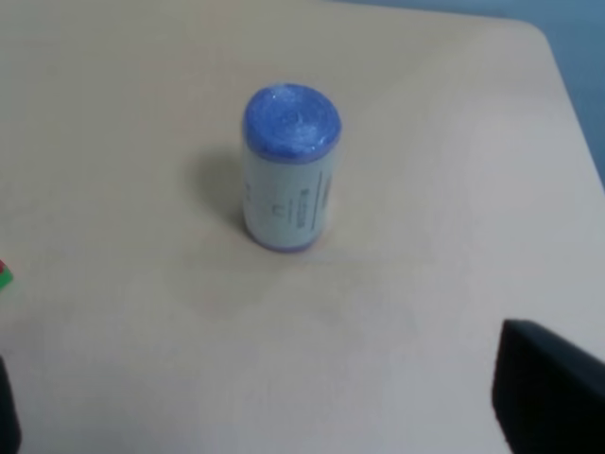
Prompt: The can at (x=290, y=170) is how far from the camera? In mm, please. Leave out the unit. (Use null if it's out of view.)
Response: 351

